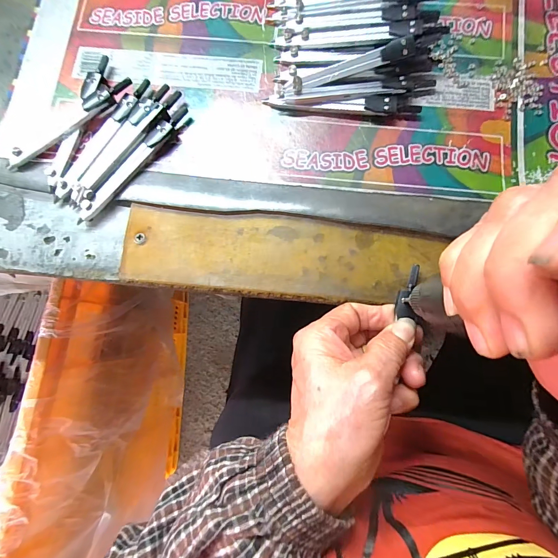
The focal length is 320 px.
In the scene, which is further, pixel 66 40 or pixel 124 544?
pixel 66 40

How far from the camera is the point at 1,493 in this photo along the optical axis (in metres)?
0.32

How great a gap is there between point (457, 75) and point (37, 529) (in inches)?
23.25

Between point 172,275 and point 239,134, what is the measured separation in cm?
12.2

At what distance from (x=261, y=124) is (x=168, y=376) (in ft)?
1.63

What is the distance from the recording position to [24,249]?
0.24 meters

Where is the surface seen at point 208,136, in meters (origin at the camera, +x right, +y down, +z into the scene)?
(-0.055, -0.112, 0.250)

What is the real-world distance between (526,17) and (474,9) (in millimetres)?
41

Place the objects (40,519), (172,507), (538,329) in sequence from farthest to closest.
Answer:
1. (40,519)
2. (172,507)
3. (538,329)

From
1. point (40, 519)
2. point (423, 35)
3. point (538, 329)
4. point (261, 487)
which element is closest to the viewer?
point (538, 329)

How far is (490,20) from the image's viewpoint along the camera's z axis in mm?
252

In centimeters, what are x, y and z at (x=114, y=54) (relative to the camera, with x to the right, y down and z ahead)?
(-13.5, -18.4, 26.2)

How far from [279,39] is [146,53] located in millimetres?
109

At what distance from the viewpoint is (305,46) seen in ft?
0.81

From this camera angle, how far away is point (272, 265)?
226 mm

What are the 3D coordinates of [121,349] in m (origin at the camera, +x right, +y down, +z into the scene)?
(-0.245, 0.110, 0.498)

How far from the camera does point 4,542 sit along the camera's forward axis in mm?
314

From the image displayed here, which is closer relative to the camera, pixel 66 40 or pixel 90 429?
pixel 66 40

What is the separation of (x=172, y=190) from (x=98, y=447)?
36.2 cm

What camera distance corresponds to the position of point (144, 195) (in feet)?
0.77

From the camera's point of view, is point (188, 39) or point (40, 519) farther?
point (40, 519)

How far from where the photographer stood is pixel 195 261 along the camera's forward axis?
0.23 meters

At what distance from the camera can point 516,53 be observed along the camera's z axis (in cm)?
24.7
